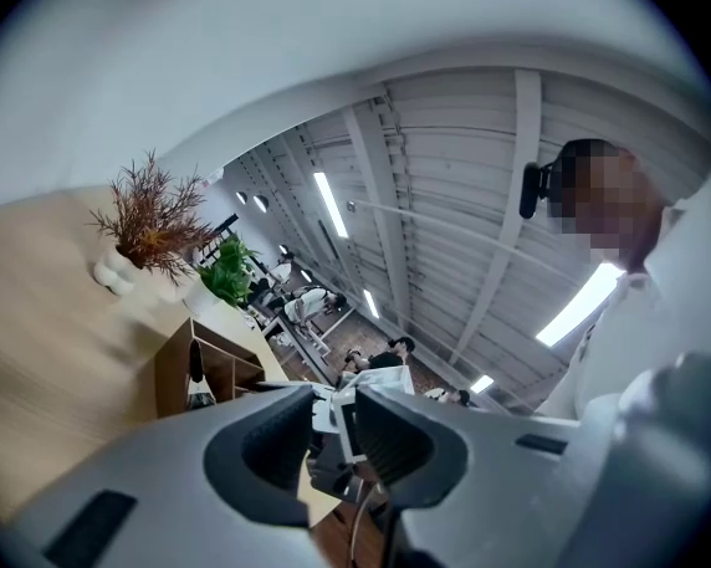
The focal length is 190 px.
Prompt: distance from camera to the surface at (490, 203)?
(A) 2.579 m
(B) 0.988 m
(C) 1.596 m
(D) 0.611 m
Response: (C) 1.596 m

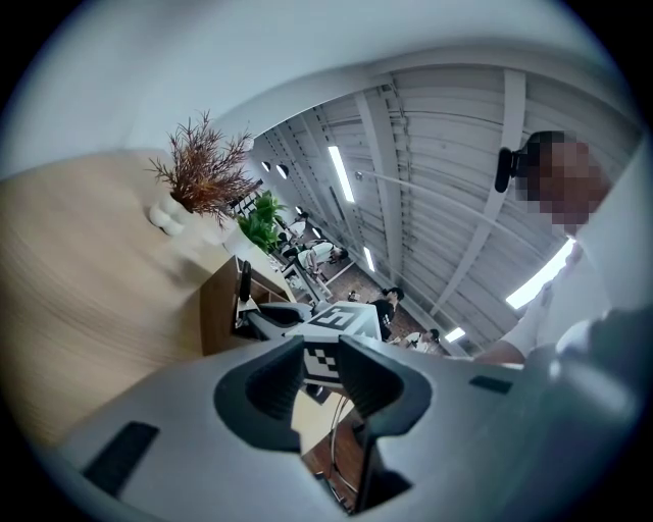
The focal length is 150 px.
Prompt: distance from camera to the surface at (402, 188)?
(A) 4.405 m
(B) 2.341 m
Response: (B) 2.341 m

